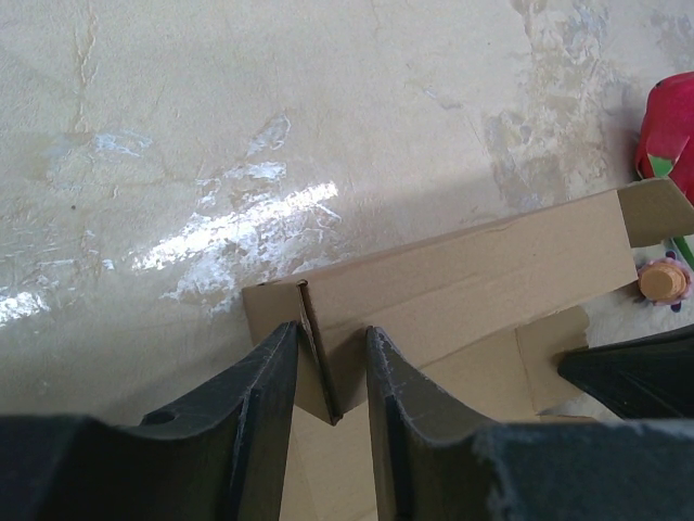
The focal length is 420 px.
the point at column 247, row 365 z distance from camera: 4.1 inches
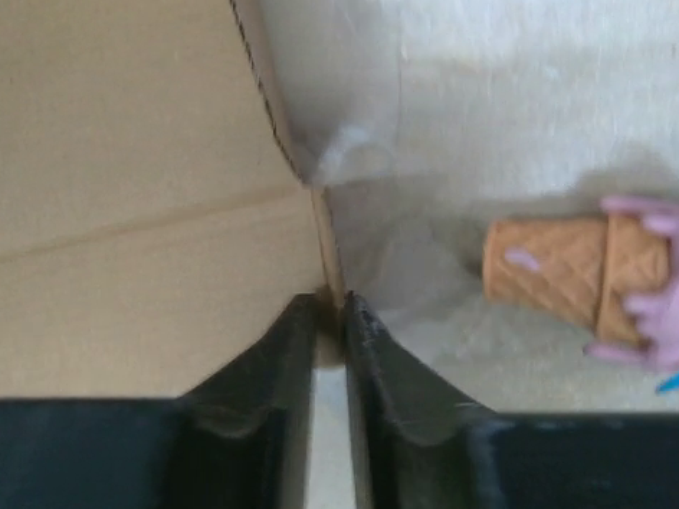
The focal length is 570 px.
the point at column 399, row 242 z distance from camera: 6.3 inches
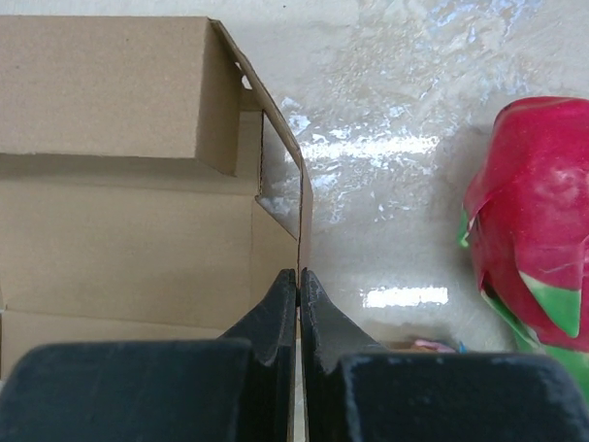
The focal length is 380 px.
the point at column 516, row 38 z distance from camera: 9.0 inches
